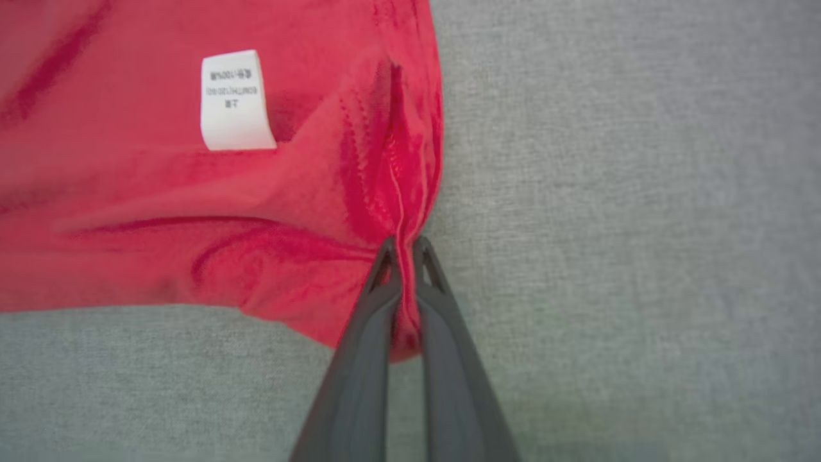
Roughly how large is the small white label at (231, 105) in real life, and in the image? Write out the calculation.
True size ≈ 3.0 cm
Opposite edges: (222, 55), (240, 149)
Size in the image = √((240 − 222)² + (149 − 55)²) = 96 px
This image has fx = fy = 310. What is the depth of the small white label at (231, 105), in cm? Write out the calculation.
Depth = focal length × true size ÷ size in the image = 310 × 3.0 ÷ 96 = 9.7 cm
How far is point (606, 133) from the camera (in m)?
0.115
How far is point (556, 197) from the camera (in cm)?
11.2
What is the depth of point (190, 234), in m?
0.121
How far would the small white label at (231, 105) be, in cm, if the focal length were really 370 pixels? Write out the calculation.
Depth = focal length × true size ÷ size in the image = 370 × 3.0 ÷ 96 = 11.6 cm
